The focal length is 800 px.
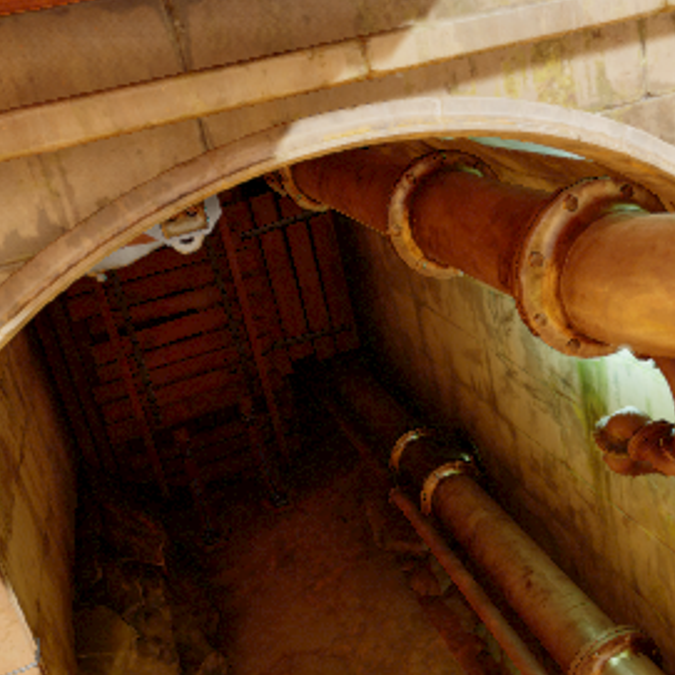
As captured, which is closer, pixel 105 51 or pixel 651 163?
pixel 105 51

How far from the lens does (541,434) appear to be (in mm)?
6689

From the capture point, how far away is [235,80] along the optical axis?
2.12 meters

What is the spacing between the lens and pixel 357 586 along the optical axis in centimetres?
852

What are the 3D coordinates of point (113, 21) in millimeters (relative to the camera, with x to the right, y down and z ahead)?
(-582, -838, 2099)

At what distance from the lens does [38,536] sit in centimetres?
705

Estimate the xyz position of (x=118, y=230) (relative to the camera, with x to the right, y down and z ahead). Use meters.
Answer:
(-0.60, -0.30, 2.23)

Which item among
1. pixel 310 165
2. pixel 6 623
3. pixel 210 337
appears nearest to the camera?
pixel 6 623

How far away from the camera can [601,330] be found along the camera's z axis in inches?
113

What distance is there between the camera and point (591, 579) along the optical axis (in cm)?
662

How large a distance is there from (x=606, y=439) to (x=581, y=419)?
168cm

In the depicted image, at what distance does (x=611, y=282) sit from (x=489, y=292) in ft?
13.6

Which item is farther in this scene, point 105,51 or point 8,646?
point 8,646

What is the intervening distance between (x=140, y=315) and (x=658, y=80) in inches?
347

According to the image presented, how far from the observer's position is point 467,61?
7.85 ft

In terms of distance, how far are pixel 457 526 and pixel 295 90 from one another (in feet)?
19.7

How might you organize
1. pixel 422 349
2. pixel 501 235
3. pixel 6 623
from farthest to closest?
1. pixel 422 349
2. pixel 6 623
3. pixel 501 235

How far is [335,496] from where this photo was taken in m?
10.1

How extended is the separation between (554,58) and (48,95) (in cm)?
152

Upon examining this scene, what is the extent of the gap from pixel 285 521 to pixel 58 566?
3.10 m

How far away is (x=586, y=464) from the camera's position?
238 inches

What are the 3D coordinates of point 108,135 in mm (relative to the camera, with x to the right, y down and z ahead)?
(-587, -531, 2091)

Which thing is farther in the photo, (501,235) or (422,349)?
(422,349)
